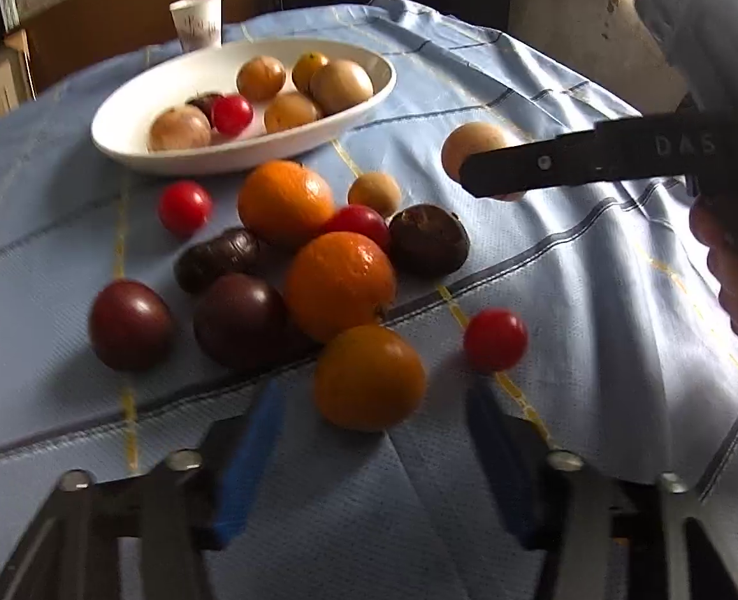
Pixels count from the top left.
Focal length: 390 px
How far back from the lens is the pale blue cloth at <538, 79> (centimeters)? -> approx. 36.9 centimeters
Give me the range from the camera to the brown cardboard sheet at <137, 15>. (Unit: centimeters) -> approx. 82.8 centimeters
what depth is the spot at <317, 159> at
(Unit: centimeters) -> approx. 25.6 centimeters
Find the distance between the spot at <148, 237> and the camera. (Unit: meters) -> approx. 0.207 meters
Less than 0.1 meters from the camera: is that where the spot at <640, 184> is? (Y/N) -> N
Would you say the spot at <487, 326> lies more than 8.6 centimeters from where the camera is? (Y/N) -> Y
